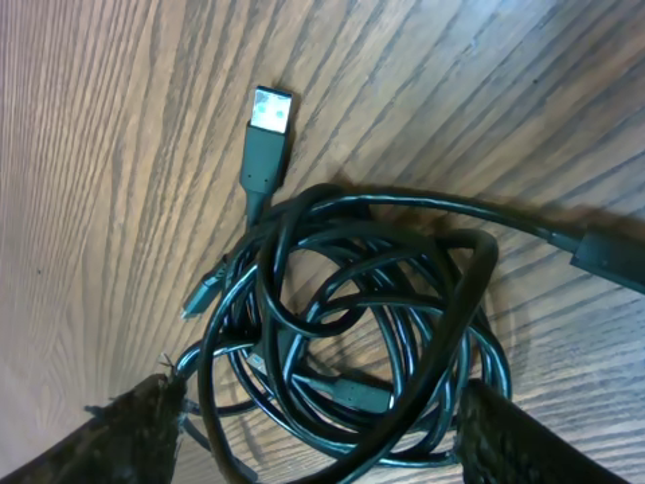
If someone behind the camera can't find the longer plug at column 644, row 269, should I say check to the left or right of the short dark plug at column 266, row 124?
Right
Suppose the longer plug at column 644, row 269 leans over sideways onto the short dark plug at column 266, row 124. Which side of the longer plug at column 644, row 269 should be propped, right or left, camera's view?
Left
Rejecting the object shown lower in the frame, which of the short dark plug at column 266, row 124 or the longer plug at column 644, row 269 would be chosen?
The short dark plug
